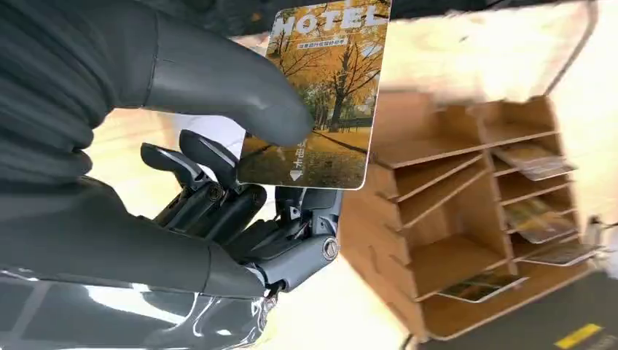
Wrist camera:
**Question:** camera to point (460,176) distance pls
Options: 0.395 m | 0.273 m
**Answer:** 0.273 m

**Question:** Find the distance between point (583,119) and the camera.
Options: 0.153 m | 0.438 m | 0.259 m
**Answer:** 0.438 m

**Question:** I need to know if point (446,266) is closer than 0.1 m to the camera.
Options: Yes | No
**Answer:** No

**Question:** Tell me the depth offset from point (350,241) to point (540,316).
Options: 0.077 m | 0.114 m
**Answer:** 0.114 m

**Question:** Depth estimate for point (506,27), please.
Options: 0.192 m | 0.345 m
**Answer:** 0.345 m

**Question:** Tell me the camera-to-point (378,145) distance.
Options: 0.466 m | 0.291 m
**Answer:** 0.291 m

